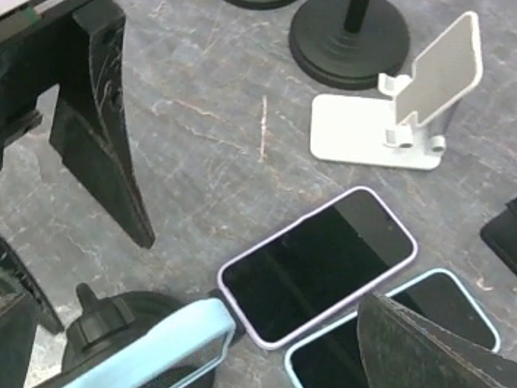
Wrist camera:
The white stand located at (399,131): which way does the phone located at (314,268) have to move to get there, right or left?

Right.

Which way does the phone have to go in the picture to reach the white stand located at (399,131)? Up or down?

Up.

